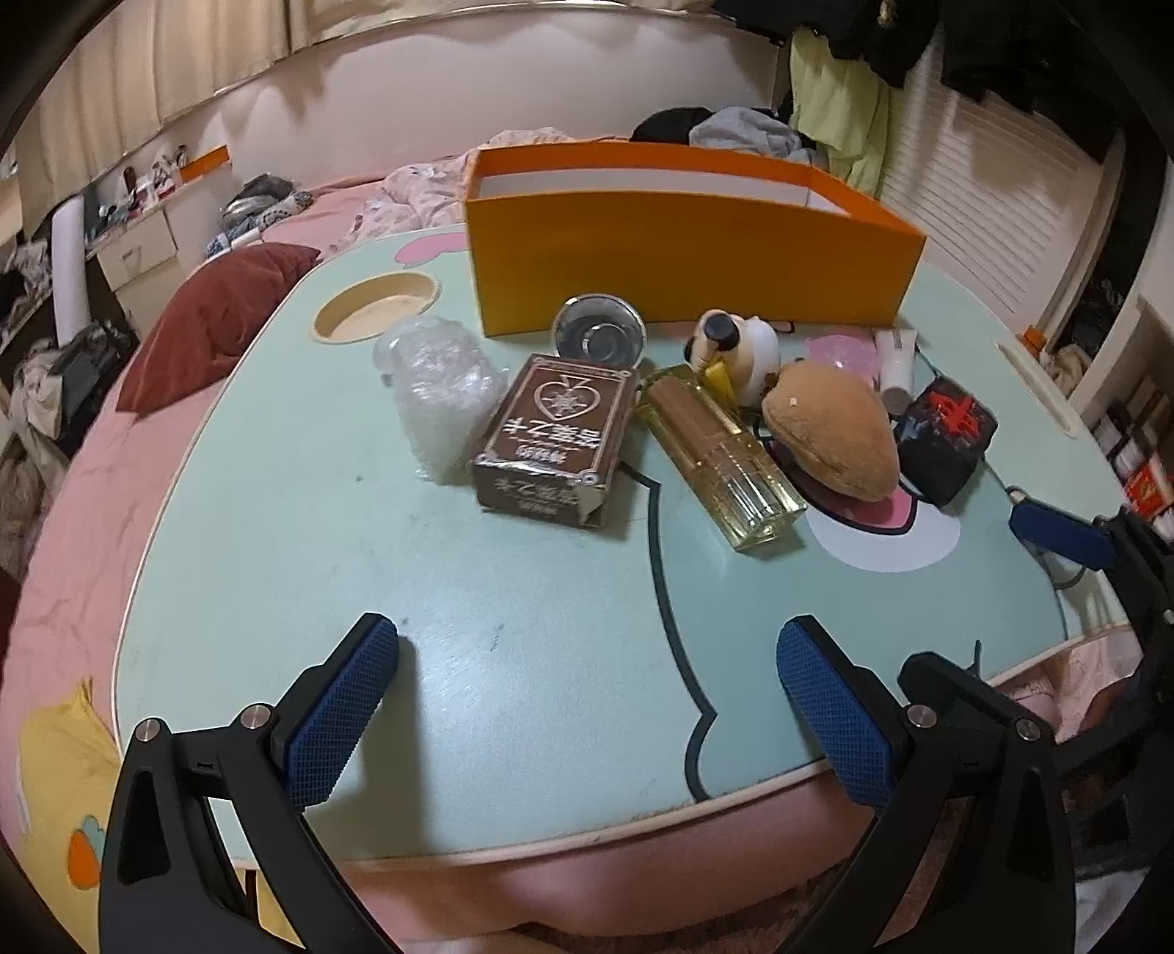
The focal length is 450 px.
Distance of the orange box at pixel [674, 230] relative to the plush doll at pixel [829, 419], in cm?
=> Approximately 10 cm.
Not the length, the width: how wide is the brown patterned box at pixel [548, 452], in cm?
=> Approximately 4 cm.
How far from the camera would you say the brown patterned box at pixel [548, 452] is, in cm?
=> Approximately 13 cm.
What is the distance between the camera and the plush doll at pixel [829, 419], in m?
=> Approximately 0.12 m.
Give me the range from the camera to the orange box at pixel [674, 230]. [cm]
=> Approximately 16 cm.
